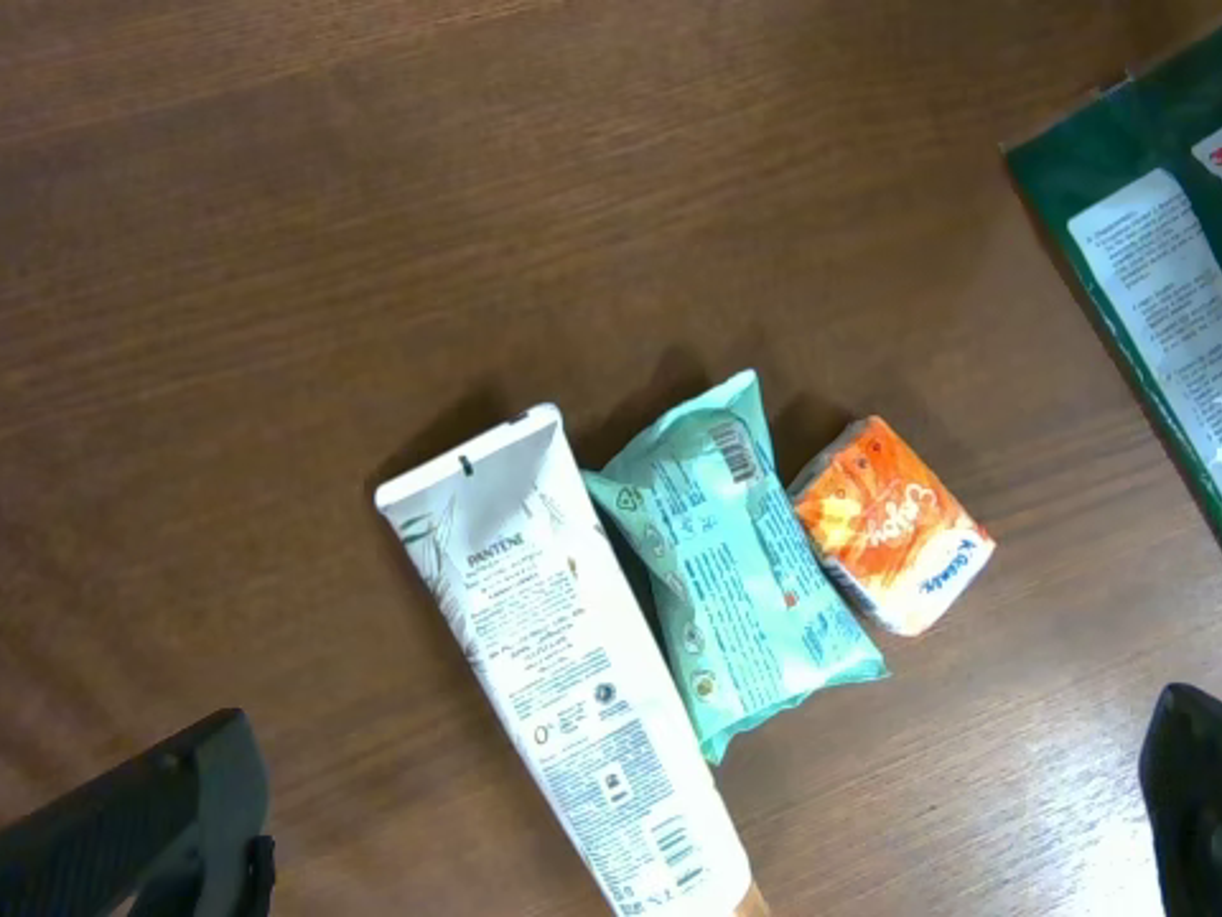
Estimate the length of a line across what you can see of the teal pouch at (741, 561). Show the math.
True span: about 5.5 cm
Endpoints: (657, 599), (804, 534)
Apparent span = sqrt((804 - 657)^2 + (599 - 534)^2) = 161 px
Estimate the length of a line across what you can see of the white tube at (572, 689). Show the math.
True span: about 5.7 cm
Endpoints: (503, 719), (658, 654)
Apparent span = sqrt((658 - 503)^2 + (719 - 654)^2) = 168 px
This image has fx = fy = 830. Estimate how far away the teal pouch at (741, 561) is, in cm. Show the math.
Distance from the camera = focal length * true span / apparent span = 830 * 5.5 / 161 = 28.4 cm
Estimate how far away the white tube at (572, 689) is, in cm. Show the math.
Distance from the camera = focal length * true span / apparent span = 830 * 5.7 / 168 = 28.2 cm
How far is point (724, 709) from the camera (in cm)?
28.0
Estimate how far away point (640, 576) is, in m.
0.31
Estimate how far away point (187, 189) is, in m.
0.30
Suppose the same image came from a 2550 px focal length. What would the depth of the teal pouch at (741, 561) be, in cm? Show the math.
Distance from the camera = focal length * true span / apparent span = 2550 * 5.5 / 161 = 87.1 cm
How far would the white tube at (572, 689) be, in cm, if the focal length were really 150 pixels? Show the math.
Distance from the camera = focal length * true span / apparent span = 150 * 5.7 / 168 = 5.1 cm
